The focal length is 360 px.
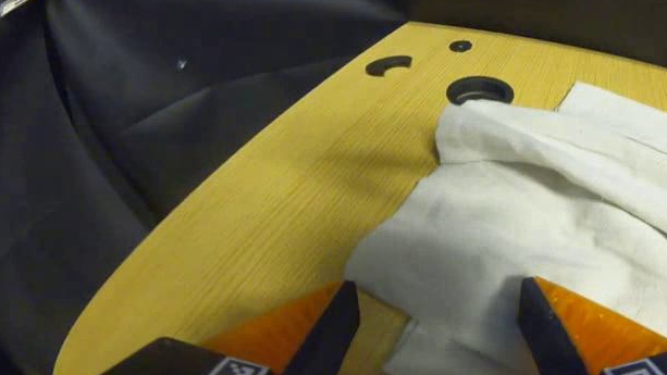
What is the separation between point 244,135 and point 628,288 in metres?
0.468

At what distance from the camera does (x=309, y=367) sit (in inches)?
3.66

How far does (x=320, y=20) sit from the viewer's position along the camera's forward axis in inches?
14.10

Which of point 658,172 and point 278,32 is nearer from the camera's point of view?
point 658,172

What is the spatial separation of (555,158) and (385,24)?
28.9 centimetres

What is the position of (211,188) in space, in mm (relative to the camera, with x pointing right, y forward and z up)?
(-92, 250, -3)

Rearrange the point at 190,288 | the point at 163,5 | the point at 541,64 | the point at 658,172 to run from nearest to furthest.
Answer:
1. the point at 658,172
2. the point at 190,288
3. the point at 541,64
4. the point at 163,5

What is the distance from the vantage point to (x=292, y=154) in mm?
248

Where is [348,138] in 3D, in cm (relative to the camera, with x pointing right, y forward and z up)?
(1.0, 24.4, 3.9)

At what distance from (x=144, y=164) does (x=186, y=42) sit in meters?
0.233

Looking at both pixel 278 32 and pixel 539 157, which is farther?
pixel 278 32

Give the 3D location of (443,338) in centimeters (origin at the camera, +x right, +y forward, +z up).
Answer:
(4.2, 13.6, -7.8)

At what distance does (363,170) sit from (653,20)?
279 millimetres

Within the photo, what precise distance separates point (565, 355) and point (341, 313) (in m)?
0.083

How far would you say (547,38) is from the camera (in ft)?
0.823

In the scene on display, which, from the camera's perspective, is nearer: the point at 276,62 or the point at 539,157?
the point at 539,157

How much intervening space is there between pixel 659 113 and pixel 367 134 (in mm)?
219

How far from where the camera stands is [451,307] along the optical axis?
14.1 cm

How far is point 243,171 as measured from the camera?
9.91 inches

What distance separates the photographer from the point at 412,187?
0.650ft

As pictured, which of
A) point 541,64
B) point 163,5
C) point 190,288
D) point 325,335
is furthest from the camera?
point 163,5

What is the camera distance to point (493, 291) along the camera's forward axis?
13.5 centimetres

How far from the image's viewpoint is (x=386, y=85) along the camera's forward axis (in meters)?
0.277
